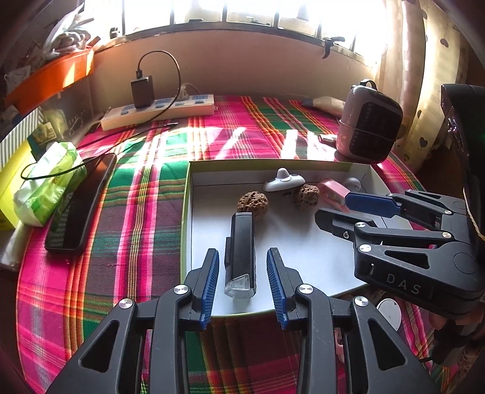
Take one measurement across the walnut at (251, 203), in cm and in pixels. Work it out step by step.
True size ≈ 2.7 cm
Opposite edges: (240, 198), (267, 210)
Size in the image = sqrt((267 - 240)^2 + (210 - 198)^2) = 30 px
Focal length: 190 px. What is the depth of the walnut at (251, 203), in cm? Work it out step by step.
Depth = focal length * true size / size in the image = 190 * 2.7 / 30 = 17.1 cm
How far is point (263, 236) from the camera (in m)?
0.172
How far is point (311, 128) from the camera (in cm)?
35.2
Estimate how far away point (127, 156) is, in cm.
24.0
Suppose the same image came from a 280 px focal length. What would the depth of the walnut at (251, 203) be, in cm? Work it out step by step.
Depth = focal length * true size / size in the image = 280 * 2.7 / 30 = 25.2 cm
